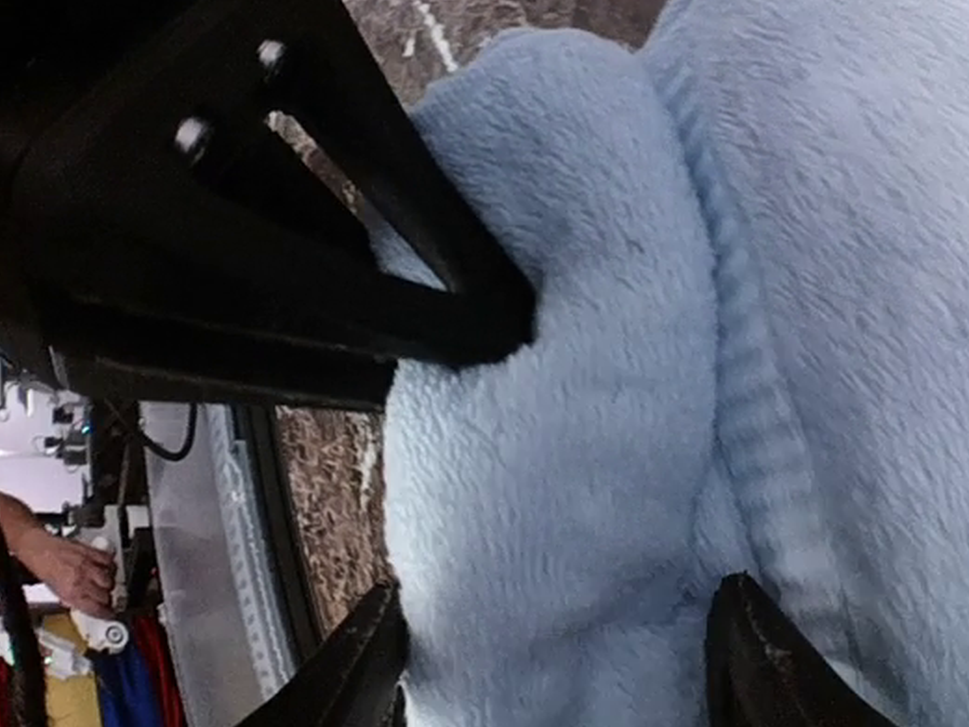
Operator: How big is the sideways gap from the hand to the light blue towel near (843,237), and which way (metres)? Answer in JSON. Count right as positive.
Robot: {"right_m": 0.039}
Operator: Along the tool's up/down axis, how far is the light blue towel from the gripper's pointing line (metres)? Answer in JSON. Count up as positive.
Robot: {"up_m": 0.057}
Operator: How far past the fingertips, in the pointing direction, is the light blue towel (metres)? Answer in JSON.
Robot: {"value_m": 0.016}
